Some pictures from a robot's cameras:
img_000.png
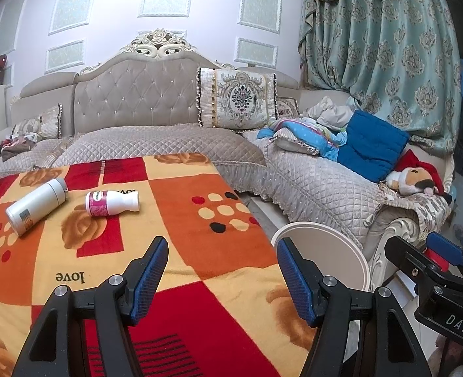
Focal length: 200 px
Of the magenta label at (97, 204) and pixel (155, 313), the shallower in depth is pixel (155, 313).
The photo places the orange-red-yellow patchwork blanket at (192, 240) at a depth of 32.7 cm.
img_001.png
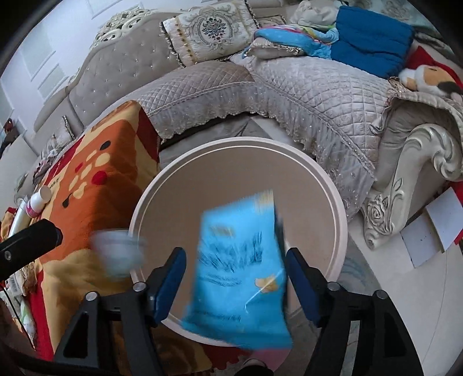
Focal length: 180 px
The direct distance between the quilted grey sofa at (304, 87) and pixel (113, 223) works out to 66.2 cm.
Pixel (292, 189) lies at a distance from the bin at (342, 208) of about 10.3 cm.
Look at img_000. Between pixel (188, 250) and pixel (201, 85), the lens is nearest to pixel (188, 250).
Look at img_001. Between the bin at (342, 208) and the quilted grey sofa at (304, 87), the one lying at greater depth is the quilted grey sofa.
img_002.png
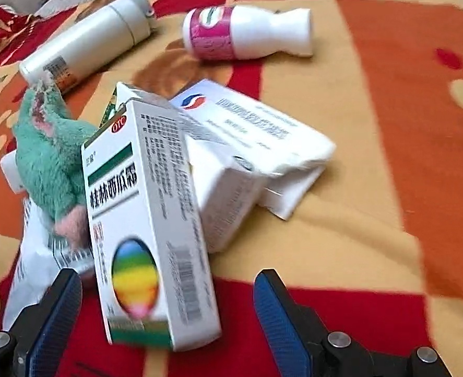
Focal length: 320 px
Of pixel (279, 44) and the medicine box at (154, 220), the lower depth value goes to the medicine box at (154, 220).
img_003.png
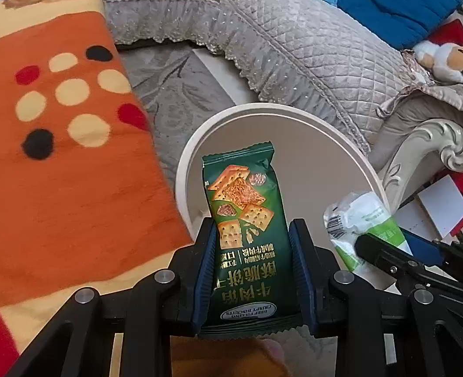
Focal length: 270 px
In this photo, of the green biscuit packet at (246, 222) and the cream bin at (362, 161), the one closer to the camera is the green biscuit packet.
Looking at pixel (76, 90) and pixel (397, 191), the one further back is pixel (397, 191).
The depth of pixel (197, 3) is 88.4 cm.
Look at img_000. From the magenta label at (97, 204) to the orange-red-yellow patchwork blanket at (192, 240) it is 19.4 cm.
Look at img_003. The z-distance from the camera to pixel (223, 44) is 99.2 cm.
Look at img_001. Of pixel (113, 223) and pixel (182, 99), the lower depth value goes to pixel (113, 223).
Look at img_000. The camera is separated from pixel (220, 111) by 152.3 cm.
